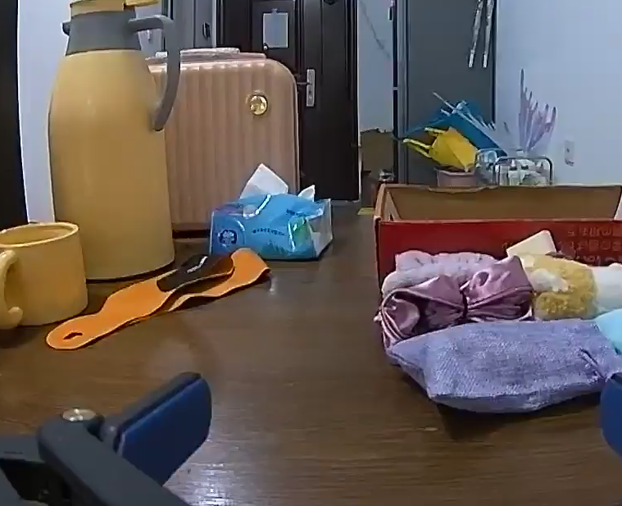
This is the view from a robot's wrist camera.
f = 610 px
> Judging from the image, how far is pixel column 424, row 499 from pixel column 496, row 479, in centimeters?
I get 4.0 centimeters.
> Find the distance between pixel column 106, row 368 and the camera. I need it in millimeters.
Looks like 440 millimeters.
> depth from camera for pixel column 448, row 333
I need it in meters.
It's 0.373 meters away.
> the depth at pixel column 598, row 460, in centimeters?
It's about 28.9 centimeters away.
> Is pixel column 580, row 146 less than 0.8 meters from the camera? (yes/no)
No.
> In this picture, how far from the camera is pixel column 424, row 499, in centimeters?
Somewhere near 27.9 centimeters.
